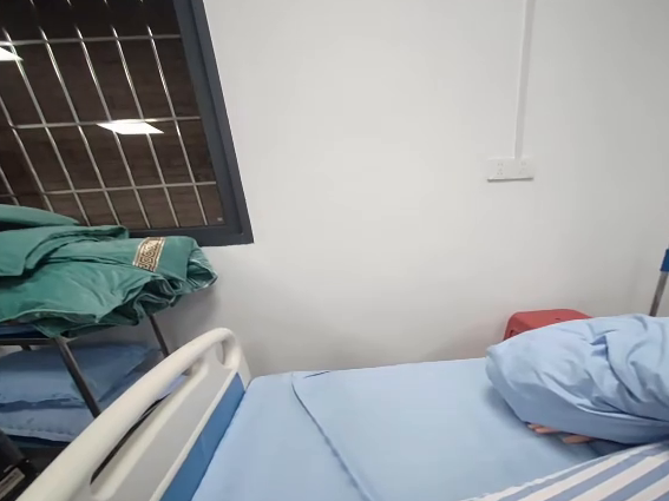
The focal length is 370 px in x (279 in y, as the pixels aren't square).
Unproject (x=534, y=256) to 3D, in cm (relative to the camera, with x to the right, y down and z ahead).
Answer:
(87.8, 3.4, 156.9)

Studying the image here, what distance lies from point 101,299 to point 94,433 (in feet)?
1.99

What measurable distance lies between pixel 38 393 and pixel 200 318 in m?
0.60

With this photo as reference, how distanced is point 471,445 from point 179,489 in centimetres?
54.0

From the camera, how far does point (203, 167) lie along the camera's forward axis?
215.3 centimetres

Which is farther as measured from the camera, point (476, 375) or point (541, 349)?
point (476, 375)

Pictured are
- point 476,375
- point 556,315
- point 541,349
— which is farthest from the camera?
point 556,315

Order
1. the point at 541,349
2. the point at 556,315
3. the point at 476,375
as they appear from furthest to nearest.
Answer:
1. the point at 556,315
2. the point at 476,375
3. the point at 541,349

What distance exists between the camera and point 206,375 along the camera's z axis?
2.418 ft

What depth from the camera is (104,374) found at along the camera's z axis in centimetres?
121.6

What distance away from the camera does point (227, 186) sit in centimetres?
140.0

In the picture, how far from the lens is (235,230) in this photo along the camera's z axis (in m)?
1.47

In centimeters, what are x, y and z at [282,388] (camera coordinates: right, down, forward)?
(-14.1, 49.5, 93.0)

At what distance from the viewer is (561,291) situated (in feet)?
5.03

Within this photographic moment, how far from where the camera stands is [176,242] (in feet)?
4.20

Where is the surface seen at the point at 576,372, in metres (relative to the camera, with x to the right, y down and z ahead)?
(0.424, 0.277, 0.564)

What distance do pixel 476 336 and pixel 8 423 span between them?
1.84 m

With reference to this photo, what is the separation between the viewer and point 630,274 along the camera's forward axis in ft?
4.56

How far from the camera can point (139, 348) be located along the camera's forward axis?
4.751 ft

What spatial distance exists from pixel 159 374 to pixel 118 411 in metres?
0.12

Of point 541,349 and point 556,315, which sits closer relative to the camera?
point 541,349

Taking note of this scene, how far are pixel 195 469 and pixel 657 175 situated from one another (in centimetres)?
175.5
